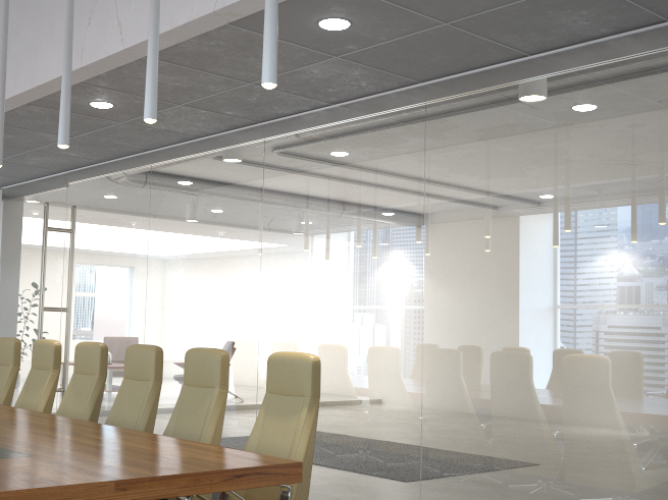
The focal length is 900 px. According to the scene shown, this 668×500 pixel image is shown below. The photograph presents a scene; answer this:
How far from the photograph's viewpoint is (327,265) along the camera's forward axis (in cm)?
781

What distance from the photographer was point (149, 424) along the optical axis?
635cm

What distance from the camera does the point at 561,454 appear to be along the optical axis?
19.8 feet

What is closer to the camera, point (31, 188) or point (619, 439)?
point (619, 439)

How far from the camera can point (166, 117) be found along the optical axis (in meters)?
8.43

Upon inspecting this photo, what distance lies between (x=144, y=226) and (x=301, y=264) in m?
2.73

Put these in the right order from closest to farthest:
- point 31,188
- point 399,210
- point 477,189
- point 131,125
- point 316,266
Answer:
point 477,189
point 399,210
point 316,266
point 131,125
point 31,188

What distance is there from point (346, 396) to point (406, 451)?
768 millimetres

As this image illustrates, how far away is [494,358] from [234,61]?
287cm

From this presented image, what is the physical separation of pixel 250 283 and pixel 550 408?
3.40 metres

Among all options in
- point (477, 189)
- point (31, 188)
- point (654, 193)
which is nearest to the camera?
point (654, 193)

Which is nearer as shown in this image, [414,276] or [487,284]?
[487,284]

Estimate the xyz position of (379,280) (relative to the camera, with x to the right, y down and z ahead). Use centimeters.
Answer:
(37, 25, 735)

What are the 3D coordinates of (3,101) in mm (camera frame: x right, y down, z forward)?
(-2327, -1049, 6266)

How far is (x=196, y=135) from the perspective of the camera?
920cm

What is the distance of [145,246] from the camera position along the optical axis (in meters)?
9.99

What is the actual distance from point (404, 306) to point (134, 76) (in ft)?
9.17

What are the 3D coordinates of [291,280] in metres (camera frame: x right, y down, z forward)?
(-0.39, 0.28, 8.14)

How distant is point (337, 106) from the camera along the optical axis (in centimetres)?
784

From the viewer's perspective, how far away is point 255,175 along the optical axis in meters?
8.64

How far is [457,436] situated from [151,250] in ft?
15.0

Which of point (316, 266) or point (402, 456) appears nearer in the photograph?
point (402, 456)

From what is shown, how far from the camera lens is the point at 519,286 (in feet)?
20.9
